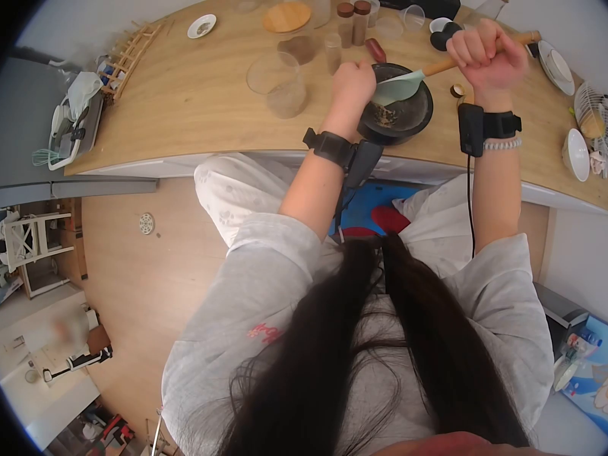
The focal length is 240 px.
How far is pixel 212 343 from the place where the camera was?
0.594 feet

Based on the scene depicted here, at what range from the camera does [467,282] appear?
27.1 cm

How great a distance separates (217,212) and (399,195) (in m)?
0.849

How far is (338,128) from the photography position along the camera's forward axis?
0.286 meters

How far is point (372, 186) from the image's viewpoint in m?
0.987

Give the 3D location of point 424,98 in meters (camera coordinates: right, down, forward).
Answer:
(0.193, -0.216, 0.306)

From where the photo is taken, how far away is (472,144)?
224mm

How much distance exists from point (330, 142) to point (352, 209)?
0.742 metres

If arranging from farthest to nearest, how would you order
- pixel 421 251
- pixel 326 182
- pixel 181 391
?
pixel 421 251, pixel 326 182, pixel 181 391

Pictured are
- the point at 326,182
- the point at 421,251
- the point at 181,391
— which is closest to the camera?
the point at 181,391

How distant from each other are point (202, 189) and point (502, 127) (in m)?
0.528

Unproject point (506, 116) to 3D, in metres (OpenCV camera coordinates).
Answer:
(0.249, -0.143, 0.185)

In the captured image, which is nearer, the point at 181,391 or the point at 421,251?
the point at 181,391

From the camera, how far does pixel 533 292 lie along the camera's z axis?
17.0 centimetres

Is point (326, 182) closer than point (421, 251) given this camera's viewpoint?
Yes

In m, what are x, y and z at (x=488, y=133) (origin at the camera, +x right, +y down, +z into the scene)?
(0.231, -0.123, 0.210)

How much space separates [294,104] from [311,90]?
0.052 metres

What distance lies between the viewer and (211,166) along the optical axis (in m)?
0.449

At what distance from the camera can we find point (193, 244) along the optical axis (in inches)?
62.62

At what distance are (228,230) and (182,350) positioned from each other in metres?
0.292

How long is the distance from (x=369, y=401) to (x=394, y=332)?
0.103 m

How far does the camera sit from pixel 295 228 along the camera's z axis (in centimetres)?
30.1
